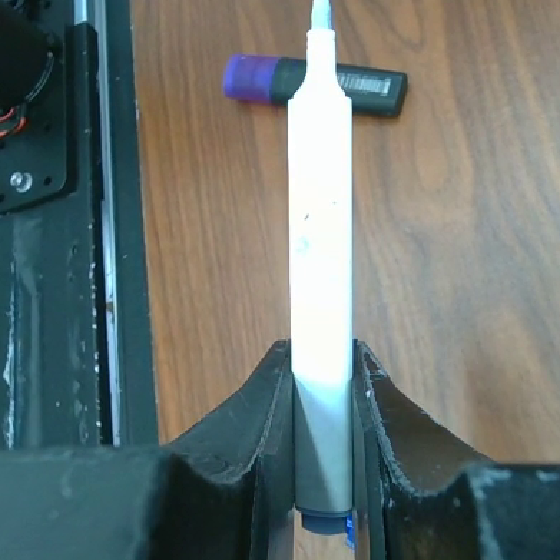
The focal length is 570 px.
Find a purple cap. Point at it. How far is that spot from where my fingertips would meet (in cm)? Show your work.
Where the fingertips would meet: pixel (324, 354), depth ≈ 14.9 cm
Purple cap: pixel (249, 73), depth ≈ 31.5 cm
Ahead = object depth - fingertip depth = 31.5 - 14.9 = 16.6 cm
Right of the fingertips ≈ -4.3 cm
Down from the fingertips ≈ -13.7 cm
Total distance = √(ahead² + right² + down²) = √(16.6² + (-4.3)² + (-13.7)²) = 21.9 cm
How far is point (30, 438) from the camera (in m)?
0.330
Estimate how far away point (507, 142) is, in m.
0.272
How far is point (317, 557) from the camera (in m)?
0.261
